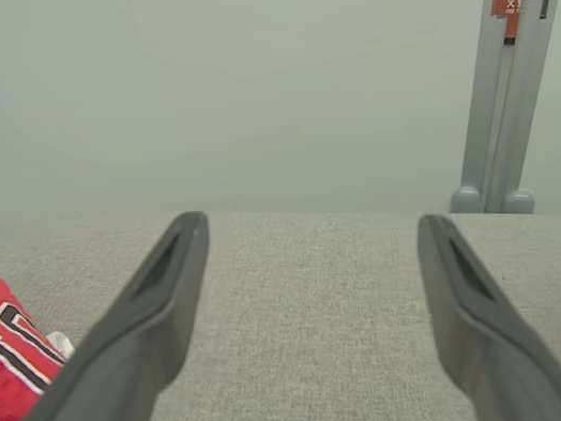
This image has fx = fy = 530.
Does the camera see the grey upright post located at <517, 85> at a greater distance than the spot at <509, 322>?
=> yes
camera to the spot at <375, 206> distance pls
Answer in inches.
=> 28.7 in
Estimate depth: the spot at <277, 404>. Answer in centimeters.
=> 24.5 cm
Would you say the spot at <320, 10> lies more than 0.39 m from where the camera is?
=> yes
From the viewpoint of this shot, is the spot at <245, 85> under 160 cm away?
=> yes
